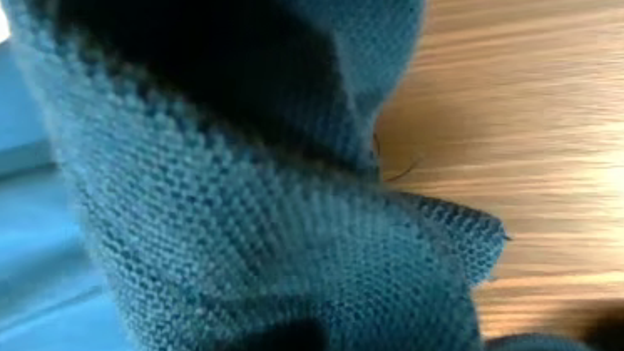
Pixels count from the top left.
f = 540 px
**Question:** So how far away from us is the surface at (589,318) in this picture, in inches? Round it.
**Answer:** 8 inches

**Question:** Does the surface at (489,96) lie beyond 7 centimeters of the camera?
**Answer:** Yes

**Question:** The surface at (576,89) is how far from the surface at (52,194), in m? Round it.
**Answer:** 0.18 meters

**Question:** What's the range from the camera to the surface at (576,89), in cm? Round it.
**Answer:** 16 centimeters

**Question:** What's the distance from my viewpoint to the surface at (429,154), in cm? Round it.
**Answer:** 18 centimeters

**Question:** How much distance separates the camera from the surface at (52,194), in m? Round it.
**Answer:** 0.19 meters

